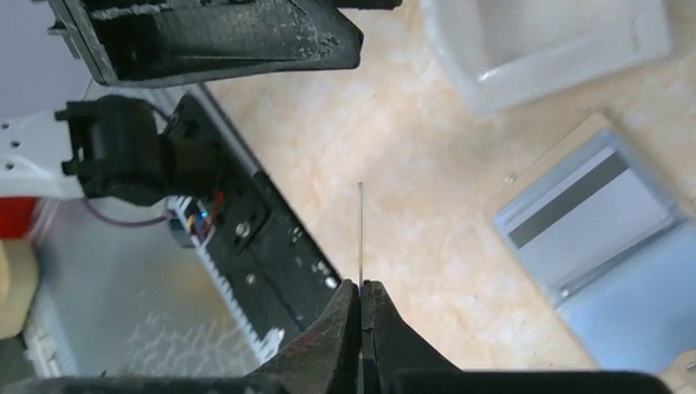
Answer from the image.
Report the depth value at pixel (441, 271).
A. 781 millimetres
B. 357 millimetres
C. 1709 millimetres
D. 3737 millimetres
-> B. 357 millimetres
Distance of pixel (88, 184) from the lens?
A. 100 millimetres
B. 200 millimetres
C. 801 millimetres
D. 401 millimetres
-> D. 401 millimetres
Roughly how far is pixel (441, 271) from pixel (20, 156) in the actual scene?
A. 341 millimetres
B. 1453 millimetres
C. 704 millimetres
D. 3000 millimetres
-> A. 341 millimetres
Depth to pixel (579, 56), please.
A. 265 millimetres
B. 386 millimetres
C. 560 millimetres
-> A. 265 millimetres
